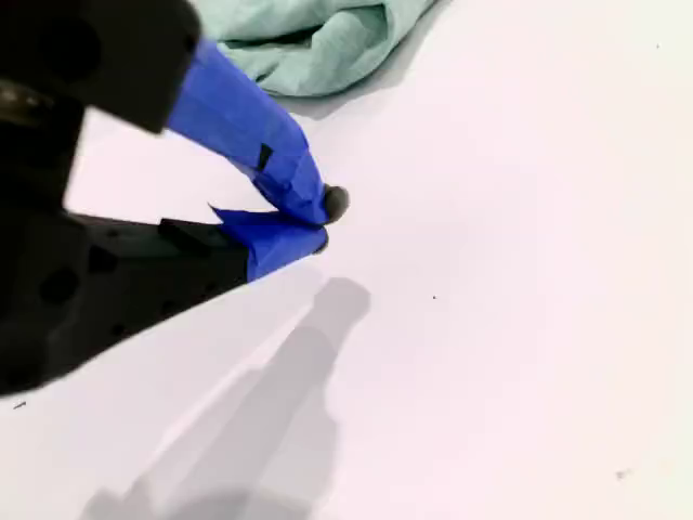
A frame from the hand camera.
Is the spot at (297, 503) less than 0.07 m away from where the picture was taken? no
